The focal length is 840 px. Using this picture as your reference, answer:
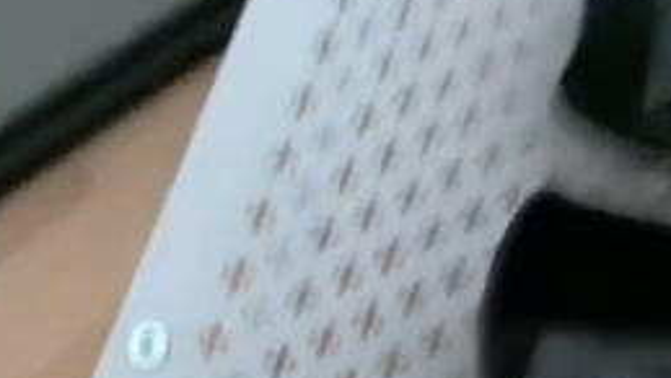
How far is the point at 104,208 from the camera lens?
1.120ft

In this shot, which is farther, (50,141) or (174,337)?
(50,141)

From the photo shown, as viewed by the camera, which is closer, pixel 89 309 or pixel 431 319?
pixel 431 319

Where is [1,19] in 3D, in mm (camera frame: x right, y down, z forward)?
(-480, -241, 1236)

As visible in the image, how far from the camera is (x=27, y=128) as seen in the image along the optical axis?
33.9 cm

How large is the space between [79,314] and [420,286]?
184mm

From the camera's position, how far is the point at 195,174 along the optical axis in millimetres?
199

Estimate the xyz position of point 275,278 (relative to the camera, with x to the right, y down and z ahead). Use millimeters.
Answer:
(-13, 20, 189)

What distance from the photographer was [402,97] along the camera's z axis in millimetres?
205

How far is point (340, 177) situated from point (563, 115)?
2.17 inches

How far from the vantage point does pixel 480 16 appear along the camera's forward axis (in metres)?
0.213

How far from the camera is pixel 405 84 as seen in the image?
0.207 m

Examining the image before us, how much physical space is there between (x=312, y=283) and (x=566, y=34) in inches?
3.51

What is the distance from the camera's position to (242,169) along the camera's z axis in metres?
0.199

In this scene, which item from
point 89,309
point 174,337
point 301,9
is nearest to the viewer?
point 174,337

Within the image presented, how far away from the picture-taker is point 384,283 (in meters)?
0.188

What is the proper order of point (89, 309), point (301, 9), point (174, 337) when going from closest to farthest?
point (174, 337), point (301, 9), point (89, 309)

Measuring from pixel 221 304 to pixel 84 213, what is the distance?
17.2cm

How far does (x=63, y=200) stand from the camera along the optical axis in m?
0.343

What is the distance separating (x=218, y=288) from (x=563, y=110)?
0.290ft

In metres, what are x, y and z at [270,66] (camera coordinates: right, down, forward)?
(-0.016, -0.030, 0.209)

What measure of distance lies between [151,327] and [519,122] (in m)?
0.098
